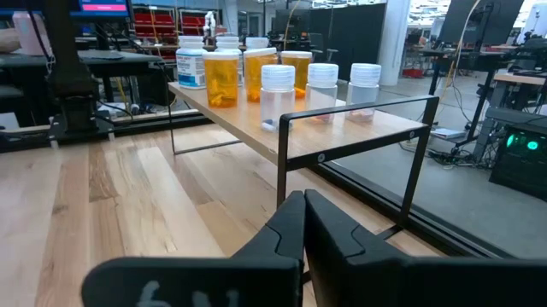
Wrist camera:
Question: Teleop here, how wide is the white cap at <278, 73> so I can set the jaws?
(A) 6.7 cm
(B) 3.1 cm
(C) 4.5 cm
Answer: B

